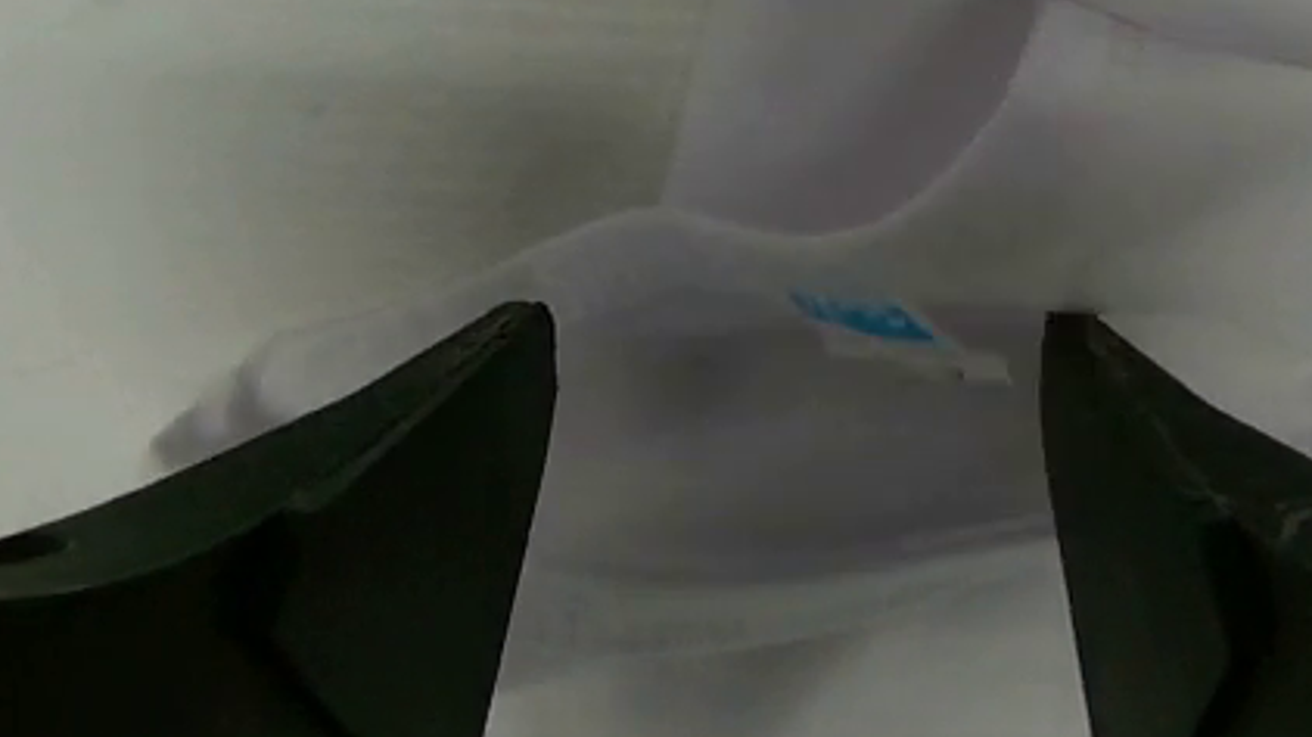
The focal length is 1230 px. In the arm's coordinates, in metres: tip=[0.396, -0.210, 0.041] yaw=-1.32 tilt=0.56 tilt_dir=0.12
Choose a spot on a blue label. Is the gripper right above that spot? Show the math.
Blue label: at (872, 321)
Going straight down, the gripper lands at: (788, 312)
Gap right in the picture ~ 0.011 m
Gap up in the picture ~ -0.002 m
Picture right, in the arm's axes = (cos(yaw), sin(yaw)) = (cos(-1.32), sin(-1.32)) = (0.248, -0.969)
Picture up, in the arm's axes = (-sin(yaw), cos(yaw)) = (0.969, 0.248)
Move = gap right * picture right + gap up * picture up = 0.011 * (0.248, -0.969) + (-0.002) * (0.969, 0.248) = (0.001, -0.011) m
New position = tip + move = (0.396, -0.210) + (0.001, -0.011) = (0.397, -0.221) m
Length of the move = sqrt(0.001**2 + (-0.011)**2) = 0.011 m
Lined up (within 0.02 m)? 0.011 < 0.02, so yes
